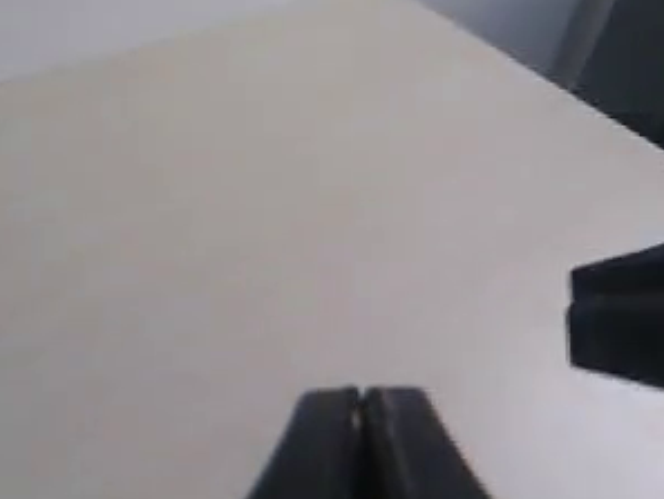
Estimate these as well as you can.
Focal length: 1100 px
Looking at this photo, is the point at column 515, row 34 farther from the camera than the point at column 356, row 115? yes
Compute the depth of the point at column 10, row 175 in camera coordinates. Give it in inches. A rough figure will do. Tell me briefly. Maybe 29 in.
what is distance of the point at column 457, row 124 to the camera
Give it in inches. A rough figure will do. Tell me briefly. 37 in.
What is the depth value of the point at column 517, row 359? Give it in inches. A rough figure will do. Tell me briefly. Roughly 28 in.
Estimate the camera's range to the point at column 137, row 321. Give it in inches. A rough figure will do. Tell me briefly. 26 in, roughly.
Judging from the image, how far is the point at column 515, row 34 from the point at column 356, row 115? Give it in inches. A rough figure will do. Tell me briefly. My estimate is 25 in.
